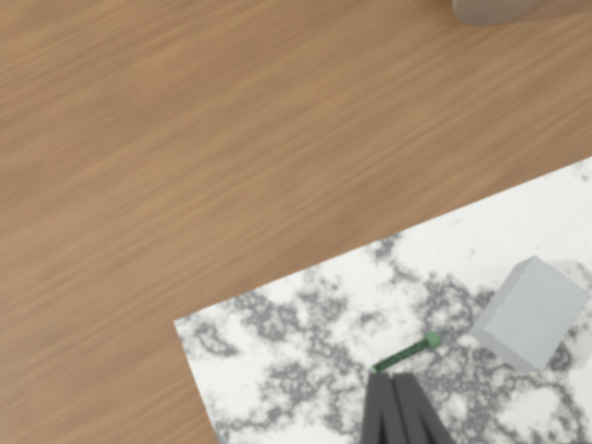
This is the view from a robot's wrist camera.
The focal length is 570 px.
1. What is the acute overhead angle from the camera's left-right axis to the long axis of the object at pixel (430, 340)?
27°
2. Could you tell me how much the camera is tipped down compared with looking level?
73°
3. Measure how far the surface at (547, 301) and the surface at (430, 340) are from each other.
55 mm
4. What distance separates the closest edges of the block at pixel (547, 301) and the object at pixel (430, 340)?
16 mm
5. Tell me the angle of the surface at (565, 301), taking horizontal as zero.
0°
